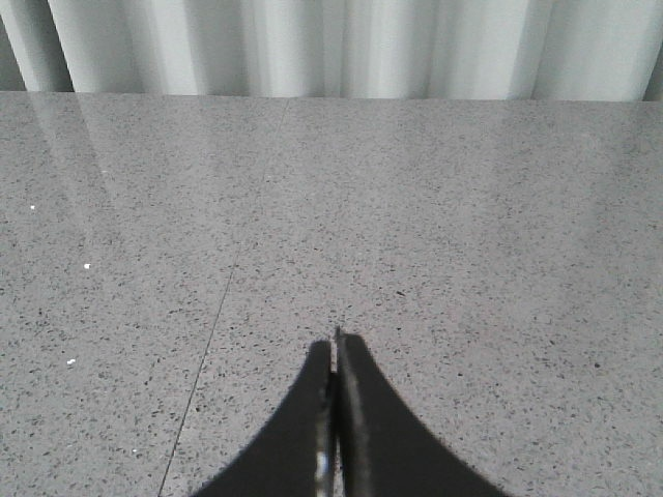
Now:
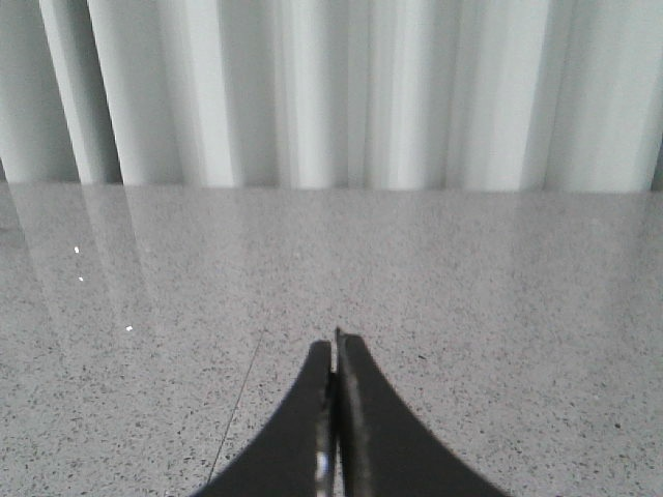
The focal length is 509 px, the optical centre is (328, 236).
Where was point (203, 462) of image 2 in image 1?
[172, 415]
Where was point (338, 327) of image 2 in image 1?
[313, 261]
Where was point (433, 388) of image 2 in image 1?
[411, 328]
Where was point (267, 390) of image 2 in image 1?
[239, 334]
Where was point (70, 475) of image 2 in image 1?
[32, 434]
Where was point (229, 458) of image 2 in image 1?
[200, 412]
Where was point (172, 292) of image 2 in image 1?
[133, 222]
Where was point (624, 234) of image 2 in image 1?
[614, 150]
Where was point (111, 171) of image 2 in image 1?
[59, 79]
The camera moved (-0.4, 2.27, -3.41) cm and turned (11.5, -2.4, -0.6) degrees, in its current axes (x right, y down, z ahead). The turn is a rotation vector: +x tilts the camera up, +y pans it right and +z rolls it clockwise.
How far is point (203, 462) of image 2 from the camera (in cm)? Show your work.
In image 1: (172, 415)
Lens distortion: small
With the camera's turn undone = (172, 415) rotated by (-11.5, 2.4, 0.6) degrees = (179, 535)
Disparity in y = 535 − 462 = 73 px
Pixels from centre = 535 − 236 = 299 px
Depth = (focal length × move down − pixels from centre × move ahead) / disparity = (509 × 2.27 − 299 × (-3.41)) / 73 = (1155.43 − (-1019.59)) / 73 = 2175.02 / 73 = 29.8 cm
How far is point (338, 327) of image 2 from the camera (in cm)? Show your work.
In image 1: (313, 261)
Lens distortion: small
With the camera's turn undone = (313, 261) rotated by (-11.5, 2.4, 0.6) degrees = (333, 366)
Disparity in y = 366 − 327 = 39 px
Pixels from centre = 366 − 236 = 130 px
Depth = (focal length × move down − pixels from centre × move ahead) / disparity = (509 × 2.27 − 130 × (-3.41)) / 39 = (1155.43 − (-443.3)) / 39 = 1598.73 / 39 = 41.0 cm
